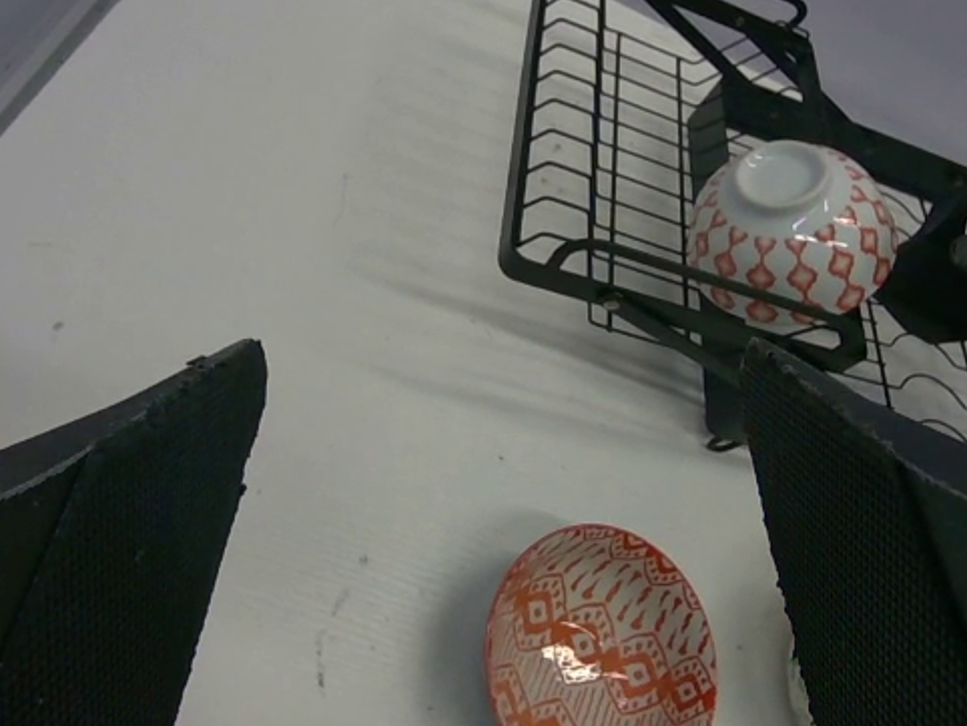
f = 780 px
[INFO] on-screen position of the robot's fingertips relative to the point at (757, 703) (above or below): above
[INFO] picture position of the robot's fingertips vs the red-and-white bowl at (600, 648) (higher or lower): higher
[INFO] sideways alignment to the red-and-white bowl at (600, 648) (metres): 0.039 to the right
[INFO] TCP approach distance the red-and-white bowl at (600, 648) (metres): 0.029
